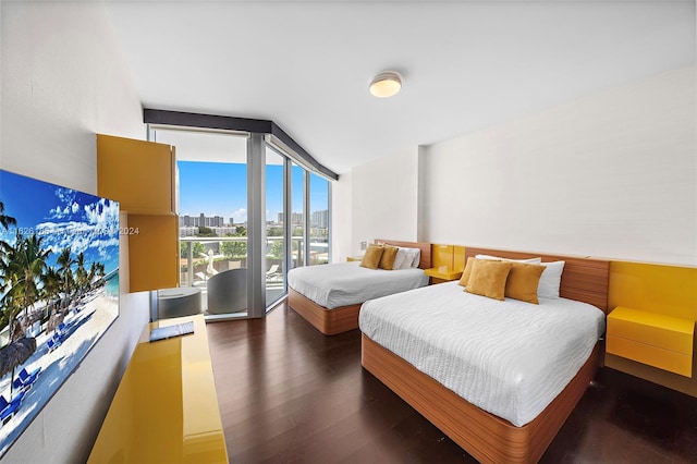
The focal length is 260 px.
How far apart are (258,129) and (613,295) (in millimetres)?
4049

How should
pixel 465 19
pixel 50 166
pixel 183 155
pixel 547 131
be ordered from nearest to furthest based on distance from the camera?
pixel 50 166, pixel 465 19, pixel 547 131, pixel 183 155

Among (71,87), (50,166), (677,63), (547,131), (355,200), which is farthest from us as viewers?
(355,200)

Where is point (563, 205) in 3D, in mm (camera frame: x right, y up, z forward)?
(2241, 278, 2682)

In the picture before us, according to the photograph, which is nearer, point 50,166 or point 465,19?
point 50,166

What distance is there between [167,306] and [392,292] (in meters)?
2.85

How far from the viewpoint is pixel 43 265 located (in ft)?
2.52

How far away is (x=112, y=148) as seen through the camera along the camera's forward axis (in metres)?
1.48

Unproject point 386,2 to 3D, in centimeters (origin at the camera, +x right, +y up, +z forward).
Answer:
(22, 133, 150)

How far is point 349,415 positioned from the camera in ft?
5.72

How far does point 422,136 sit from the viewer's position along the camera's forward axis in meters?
3.71

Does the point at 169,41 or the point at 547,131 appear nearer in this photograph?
the point at 169,41

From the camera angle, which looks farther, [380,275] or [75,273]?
[380,275]

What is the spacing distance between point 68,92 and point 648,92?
3929mm

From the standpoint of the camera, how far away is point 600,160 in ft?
8.01

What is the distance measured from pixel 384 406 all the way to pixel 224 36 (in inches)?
111

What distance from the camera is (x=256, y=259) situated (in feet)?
11.2

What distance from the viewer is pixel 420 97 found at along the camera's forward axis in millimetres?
2572

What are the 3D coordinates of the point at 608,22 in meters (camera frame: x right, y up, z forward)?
(1.64, 1.33, 1.63)

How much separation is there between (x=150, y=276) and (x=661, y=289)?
403cm

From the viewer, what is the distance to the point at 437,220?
4039 millimetres

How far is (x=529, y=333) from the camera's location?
1634mm

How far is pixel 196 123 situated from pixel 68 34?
2.06m
